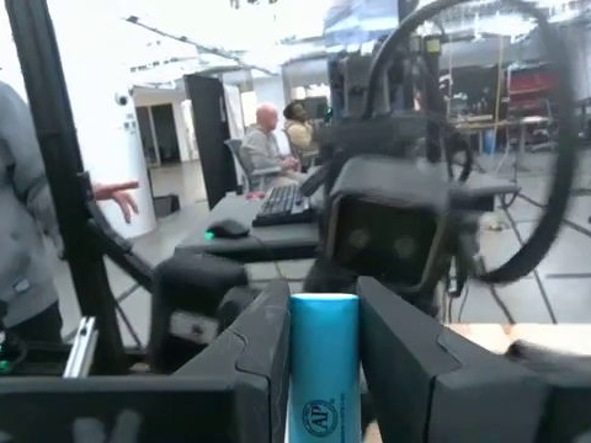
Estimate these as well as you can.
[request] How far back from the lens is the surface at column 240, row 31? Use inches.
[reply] 164.5 inches
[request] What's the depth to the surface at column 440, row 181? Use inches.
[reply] 6.8 inches
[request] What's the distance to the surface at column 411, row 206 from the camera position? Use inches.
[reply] 6.4 inches
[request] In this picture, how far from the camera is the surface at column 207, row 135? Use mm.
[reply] 3332 millimetres
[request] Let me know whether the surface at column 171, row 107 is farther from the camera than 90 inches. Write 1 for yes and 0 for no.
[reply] 1
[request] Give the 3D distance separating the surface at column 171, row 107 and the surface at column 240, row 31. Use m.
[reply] 1.131 metres
